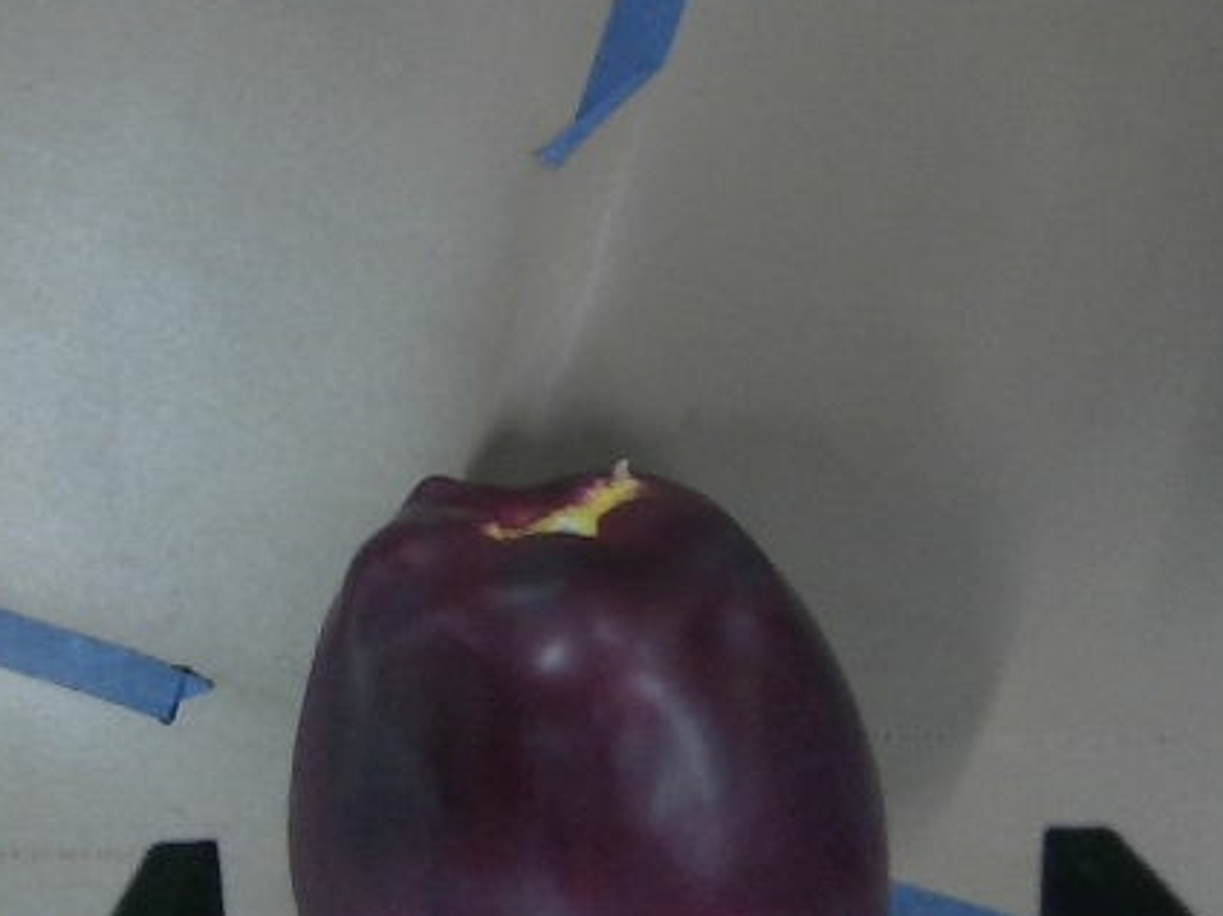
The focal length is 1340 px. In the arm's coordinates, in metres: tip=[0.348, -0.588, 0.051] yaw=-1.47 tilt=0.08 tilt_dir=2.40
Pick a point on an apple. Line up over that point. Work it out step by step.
Apple: pixel (594, 798)
Going straight down, the gripper lands at: (622, 862)
Gap right in the image ≈ -0.003 m
Gap up in the image ≈ 0.010 m
Image right, in the arm's axes = (cos(yaw), sin(yaw)) = (cos(-1.47), sin(-1.47)) = (0.101, -0.995)
Image up, in the arm's axes = (-sin(yaw), cos(yaw)) = (0.995, 0.101)
Move = gap right * image right + gap up * image up = -0.003 * (0.101, -0.995) + 0.010 * (0.995, 0.101) = (0.010, 0.004) m
Target = tip + move = (0.348, -0.588) + (0.010, 0.004) = (0.358, -0.584) m
Length of the move = sqrt(0.010^2 + 0.004^2) = 0.011 m
Lined up before the move (within 0.02 m)? 0.011 < 0.02, so yes
